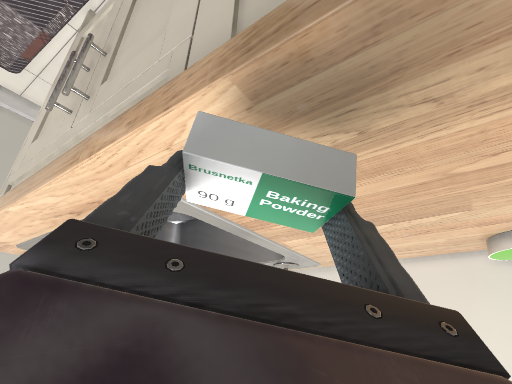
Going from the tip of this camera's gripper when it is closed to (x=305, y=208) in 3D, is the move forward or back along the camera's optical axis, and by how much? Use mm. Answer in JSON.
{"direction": "back", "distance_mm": 21}

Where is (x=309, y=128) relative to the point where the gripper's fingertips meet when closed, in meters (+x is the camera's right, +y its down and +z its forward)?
(0.045, -0.054, 0.065)

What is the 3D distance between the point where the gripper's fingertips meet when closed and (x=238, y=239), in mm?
627

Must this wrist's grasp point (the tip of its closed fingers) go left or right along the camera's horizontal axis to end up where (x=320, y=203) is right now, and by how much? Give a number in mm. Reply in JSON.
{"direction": "right", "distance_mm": 33}

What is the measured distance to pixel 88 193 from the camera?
384 millimetres

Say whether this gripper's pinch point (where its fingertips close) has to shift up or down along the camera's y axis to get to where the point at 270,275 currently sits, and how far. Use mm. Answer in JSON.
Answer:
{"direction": "down", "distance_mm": 24}

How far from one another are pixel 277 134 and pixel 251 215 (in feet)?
0.20

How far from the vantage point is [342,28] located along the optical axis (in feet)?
0.55

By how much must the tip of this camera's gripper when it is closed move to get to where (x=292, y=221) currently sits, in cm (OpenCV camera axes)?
(2.1, 2.2, -0.1)

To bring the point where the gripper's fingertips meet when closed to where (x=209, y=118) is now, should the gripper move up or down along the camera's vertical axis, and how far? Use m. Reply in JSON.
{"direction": "up", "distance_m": 0.036}

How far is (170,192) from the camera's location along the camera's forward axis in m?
0.13

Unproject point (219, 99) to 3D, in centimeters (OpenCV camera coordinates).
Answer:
(-2.9, -7.3, 22.2)

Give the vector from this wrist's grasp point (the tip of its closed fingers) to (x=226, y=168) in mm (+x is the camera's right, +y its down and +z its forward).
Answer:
(-17, -9, -44)

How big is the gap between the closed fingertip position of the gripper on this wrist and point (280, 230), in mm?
323

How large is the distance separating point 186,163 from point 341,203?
0.08 meters

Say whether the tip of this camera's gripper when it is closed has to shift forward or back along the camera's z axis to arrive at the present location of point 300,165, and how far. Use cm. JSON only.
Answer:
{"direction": "back", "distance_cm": 4.0}

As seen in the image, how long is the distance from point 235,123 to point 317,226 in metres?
0.09

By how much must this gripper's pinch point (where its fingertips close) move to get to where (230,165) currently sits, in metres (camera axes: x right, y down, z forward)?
(-0.015, -0.010, -0.047)

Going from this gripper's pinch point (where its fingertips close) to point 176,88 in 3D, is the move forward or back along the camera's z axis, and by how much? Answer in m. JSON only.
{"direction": "forward", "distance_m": 0.056}

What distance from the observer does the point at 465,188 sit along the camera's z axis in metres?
0.34
